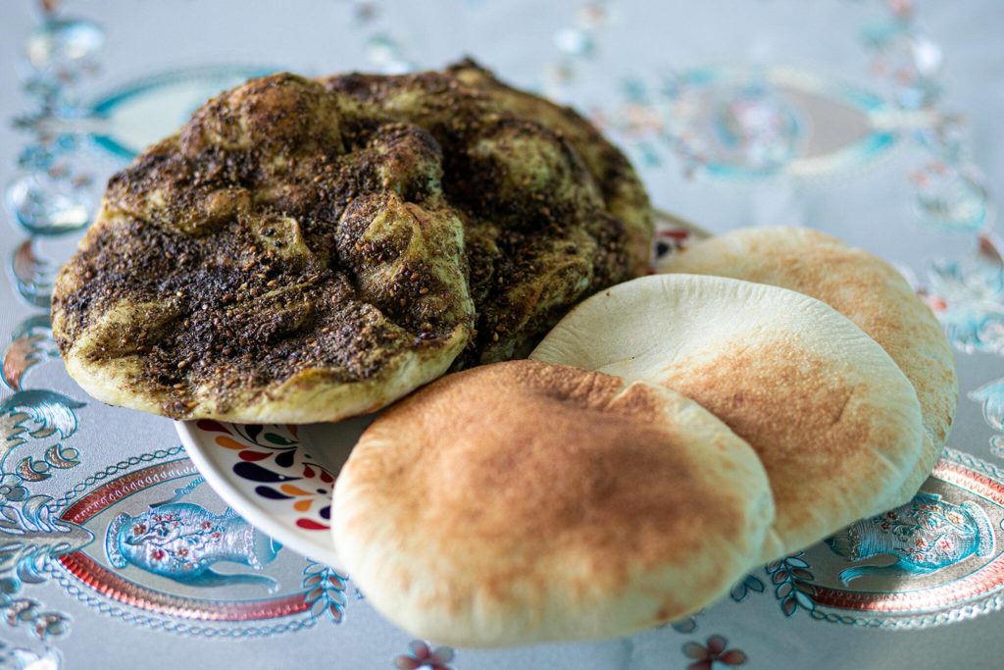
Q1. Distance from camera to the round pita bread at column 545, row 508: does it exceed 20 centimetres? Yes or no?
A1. Yes

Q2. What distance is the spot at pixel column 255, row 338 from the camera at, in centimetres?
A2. 43.2 centimetres

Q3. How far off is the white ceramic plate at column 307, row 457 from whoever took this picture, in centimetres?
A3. 44.3 centimetres

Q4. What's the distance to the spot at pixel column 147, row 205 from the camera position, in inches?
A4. 18.6 inches

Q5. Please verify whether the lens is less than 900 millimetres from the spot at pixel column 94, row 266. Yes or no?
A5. Yes

